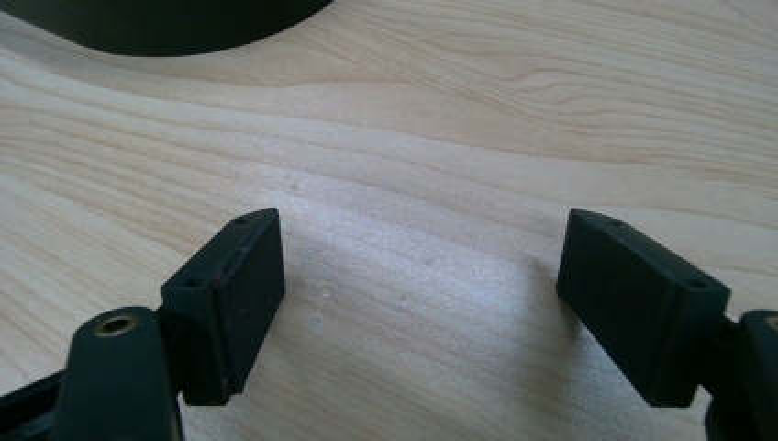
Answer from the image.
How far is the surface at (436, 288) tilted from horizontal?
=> 0 deg
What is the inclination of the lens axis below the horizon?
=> 62 deg
